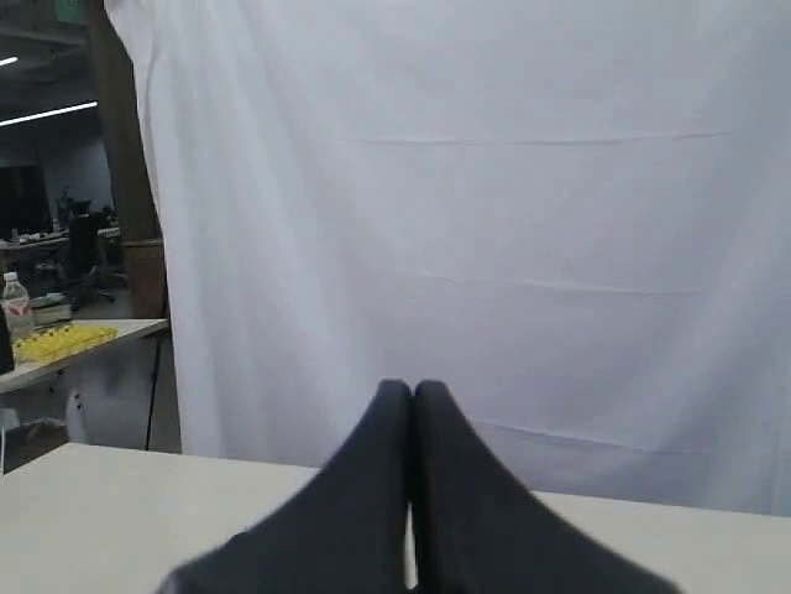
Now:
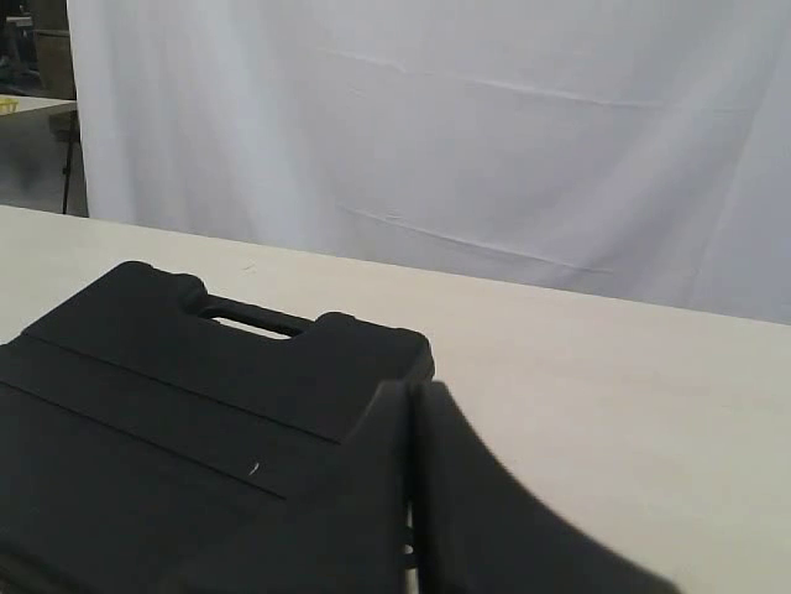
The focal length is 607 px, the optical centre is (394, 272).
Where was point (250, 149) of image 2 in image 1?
[323, 360]
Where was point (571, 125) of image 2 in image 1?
[620, 315]
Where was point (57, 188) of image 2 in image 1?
[144, 397]
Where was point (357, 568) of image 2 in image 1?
on the gripper
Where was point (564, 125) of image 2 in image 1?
[612, 316]
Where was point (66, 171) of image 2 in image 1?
[153, 377]
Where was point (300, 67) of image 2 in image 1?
[364, 287]
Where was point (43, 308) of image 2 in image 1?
[158, 565]
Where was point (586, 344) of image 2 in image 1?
[672, 569]
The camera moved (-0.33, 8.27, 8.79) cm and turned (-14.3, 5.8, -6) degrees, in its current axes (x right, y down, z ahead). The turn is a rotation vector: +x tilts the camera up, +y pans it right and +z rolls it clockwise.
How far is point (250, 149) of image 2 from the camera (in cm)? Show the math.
In image 1: (323, 360)
Lens distortion: small
With the camera's turn undone = (323, 360) rotated by (14.3, -5.8, 6) degrees = (259, 197)
Parallax in y = 197 − 149 = 48 px
Pixels from centre = 197 − 272 = -75 px
Depth = (focal length × move down − pixels from centre × move ahead) ÷ parallax = (607 × 8.27 − (-75) × 8.79) ÷ 48 = (5019.89 − (-659.25)) ÷ 48 = 5679.14 ÷ 48 = 118.3 cm
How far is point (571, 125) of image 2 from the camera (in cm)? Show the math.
In image 1: (620, 315)
Lens distortion: small
With the camera's turn undone = (620, 315) rotated by (14.3, -5.8, 6) degrees = (556, 183)
Parallax in y = 183 − 125 = 58 px
Pixels from centre = 183 − 272 = -89 px
Depth = (focal length × move down − pixels from centre × move ahead) ÷ parallax = (607 × 8.27 − (-89) × 8.79) ÷ 58 = (5019.89 − (-782.31)) ÷ 58 = 5802.2 ÷ 58 = 100.0 cm
